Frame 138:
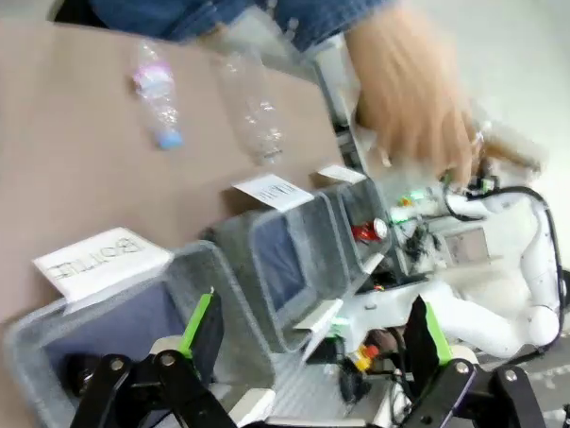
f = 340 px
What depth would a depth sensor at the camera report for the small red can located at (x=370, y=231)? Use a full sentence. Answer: In camera coordinates, the small red can located at (x=370, y=231) has a depth of 36.3in.
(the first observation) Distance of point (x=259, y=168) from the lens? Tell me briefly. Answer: The photo places point (x=259, y=168) at a depth of 28.2in.
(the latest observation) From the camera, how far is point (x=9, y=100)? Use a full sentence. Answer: Relative to the camera, point (x=9, y=100) sits at a depth of 11.9in.
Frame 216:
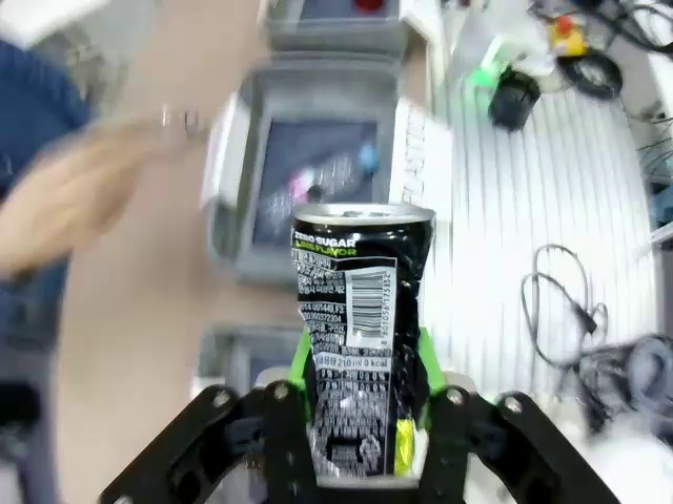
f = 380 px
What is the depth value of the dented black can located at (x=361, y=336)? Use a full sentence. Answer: The range from the camera to the dented black can located at (x=361, y=336) is 5.0in.
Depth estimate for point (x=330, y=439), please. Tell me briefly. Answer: By my estimate, point (x=330, y=439) is 5.2in from the camera.
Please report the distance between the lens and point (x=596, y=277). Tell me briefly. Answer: The depth of point (x=596, y=277) is 22.7in.
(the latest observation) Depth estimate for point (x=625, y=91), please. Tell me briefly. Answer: The photo places point (x=625, y=91) at a depth of 25.8in.
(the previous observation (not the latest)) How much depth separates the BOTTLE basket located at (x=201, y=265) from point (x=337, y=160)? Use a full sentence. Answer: Relative to the camera, point (x=337, y=160) is deeper than the BOTTLE basket located at (x=201, y=265) by 25.1in.
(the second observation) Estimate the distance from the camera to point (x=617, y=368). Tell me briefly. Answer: Point (x=617, y=368) has a depth from the camera of 20.1in.
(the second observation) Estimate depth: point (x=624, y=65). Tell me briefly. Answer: Point (x=624, y=65) is at a depth of 26.1in.
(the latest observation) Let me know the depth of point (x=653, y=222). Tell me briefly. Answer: Point (x=653, y=222) lies at roughly 22.9in from the camera.
